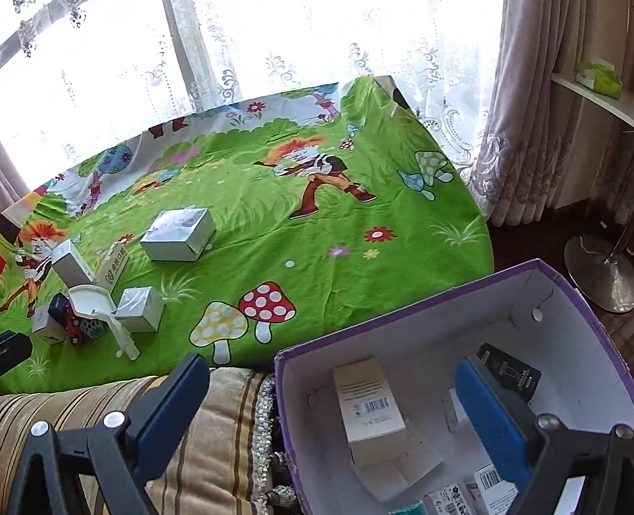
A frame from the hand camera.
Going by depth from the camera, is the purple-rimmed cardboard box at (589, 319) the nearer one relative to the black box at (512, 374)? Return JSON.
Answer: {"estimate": true}
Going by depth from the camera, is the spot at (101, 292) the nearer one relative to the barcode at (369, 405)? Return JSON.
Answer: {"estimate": false}
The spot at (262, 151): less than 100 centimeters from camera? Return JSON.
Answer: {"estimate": true}
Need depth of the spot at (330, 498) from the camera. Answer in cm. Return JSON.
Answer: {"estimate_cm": 23.6}
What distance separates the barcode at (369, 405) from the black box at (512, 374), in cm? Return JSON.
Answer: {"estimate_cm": 16.4}
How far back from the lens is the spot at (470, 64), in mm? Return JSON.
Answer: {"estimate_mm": 724}
